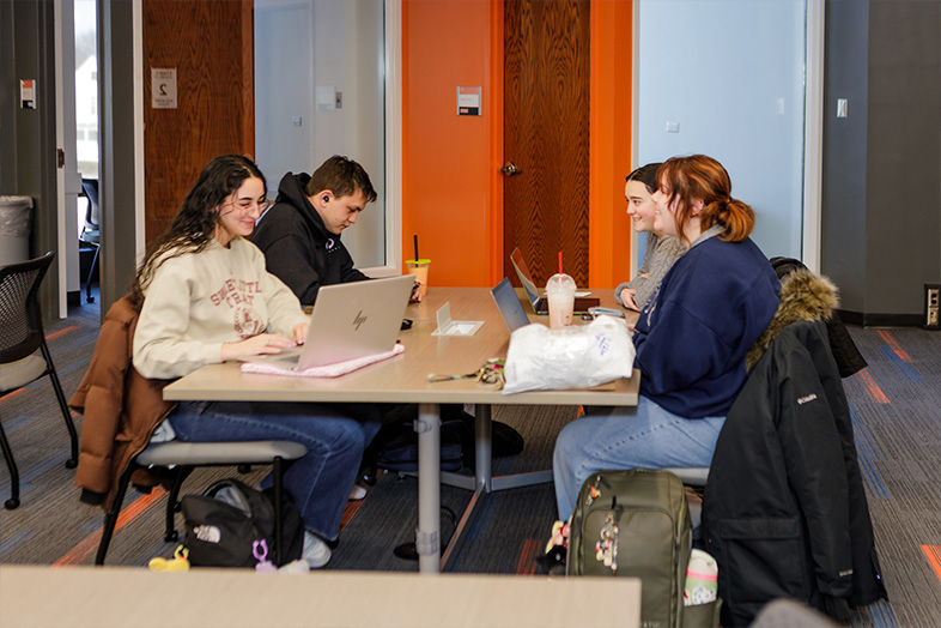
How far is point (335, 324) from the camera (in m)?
2.035
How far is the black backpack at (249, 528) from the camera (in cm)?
214.5
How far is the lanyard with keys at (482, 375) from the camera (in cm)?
196.2
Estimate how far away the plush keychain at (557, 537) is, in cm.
208.0
